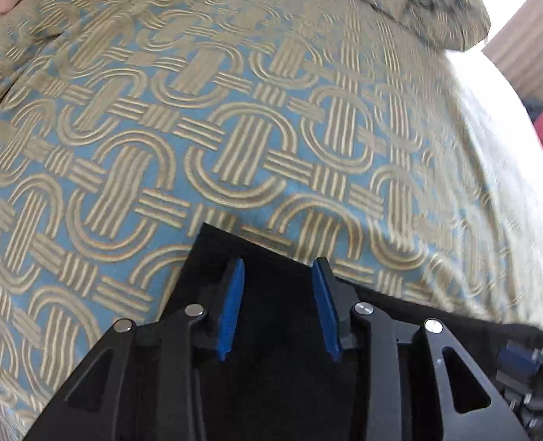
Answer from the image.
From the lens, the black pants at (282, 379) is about 10.4cm away.
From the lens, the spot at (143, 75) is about 15.0cm away.
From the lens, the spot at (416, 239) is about 17.0cm away.
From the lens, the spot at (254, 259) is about 12.4cm away.
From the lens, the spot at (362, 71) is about 21.8cm away.
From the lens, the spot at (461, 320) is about 14.4cm away.
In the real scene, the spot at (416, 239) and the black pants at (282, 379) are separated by 14.5cm, point to point.
